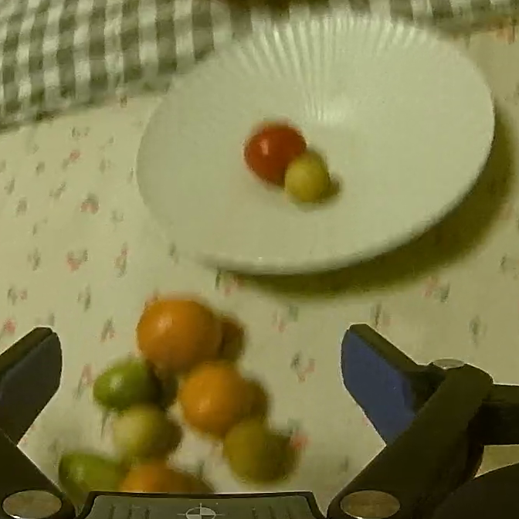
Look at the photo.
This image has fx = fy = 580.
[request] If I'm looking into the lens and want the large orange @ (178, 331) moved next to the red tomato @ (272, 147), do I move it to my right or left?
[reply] Left
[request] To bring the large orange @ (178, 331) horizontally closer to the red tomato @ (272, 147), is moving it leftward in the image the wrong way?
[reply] Yes
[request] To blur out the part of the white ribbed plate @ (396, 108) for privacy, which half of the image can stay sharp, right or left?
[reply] Left
